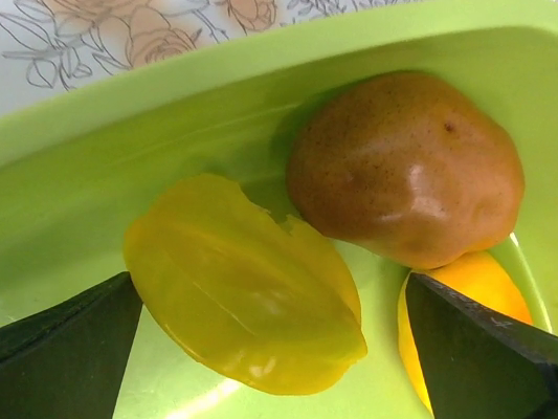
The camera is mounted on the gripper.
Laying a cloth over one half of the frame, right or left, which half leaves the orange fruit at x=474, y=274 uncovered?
left
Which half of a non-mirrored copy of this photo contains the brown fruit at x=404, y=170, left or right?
right
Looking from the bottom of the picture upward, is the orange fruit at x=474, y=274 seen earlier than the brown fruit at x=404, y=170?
yes
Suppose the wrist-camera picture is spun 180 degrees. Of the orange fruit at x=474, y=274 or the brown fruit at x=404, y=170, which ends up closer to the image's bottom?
the brown fruit
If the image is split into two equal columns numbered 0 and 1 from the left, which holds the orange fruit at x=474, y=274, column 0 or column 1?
column 1
